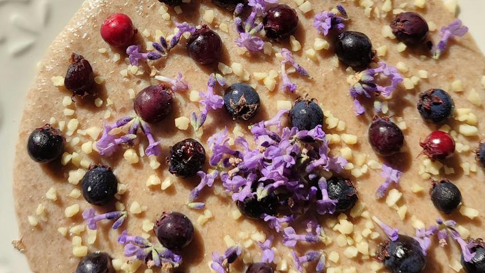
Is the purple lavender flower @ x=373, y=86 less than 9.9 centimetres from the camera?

No

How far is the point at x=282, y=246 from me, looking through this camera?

Roughly 21.6 centimetres

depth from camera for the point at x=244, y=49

Roughly 22.6 centimetres

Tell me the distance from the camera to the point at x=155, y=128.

Roughly 22.2 centimetres

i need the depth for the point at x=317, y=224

Roughly 21.7 centimetres

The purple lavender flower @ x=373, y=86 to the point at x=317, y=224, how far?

Roughly 4.5 centimetres

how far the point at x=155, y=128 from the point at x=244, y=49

Roughly 3.7 centimetres

